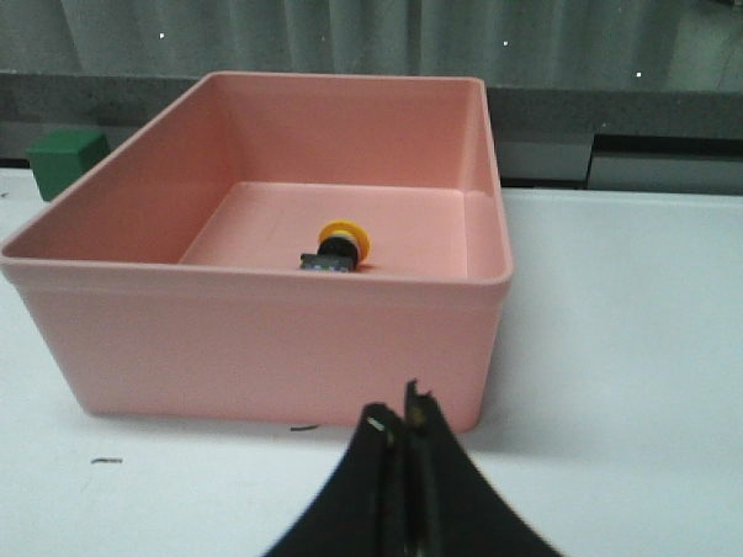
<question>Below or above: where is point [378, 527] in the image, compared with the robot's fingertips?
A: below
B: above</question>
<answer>A</answer>
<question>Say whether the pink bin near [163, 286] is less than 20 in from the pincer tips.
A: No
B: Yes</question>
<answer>B</answer>
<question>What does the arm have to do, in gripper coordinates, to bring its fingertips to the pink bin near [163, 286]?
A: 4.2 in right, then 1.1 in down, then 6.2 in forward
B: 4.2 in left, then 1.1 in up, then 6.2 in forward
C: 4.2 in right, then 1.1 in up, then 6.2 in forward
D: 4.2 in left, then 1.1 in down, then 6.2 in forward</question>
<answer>D</answer>
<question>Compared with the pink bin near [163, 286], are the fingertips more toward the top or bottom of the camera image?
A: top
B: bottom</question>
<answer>B</answer>
